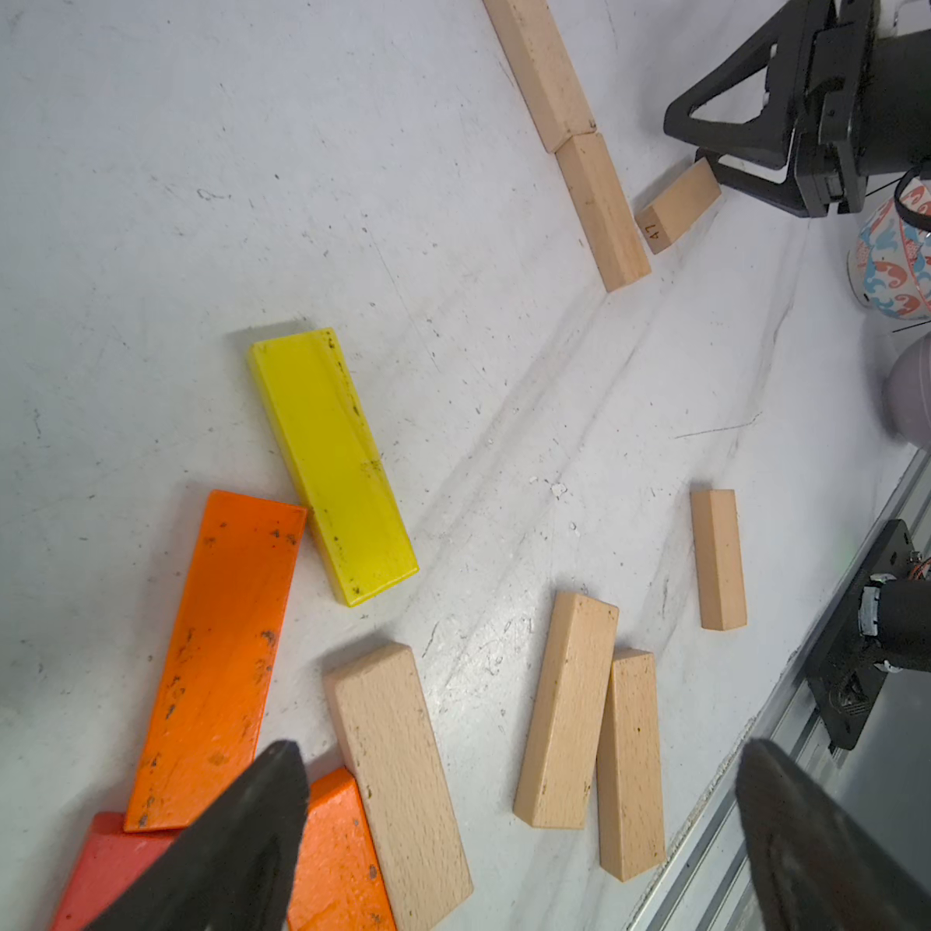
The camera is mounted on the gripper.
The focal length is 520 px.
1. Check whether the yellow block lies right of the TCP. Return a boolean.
false
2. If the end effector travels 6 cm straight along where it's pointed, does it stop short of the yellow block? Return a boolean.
true
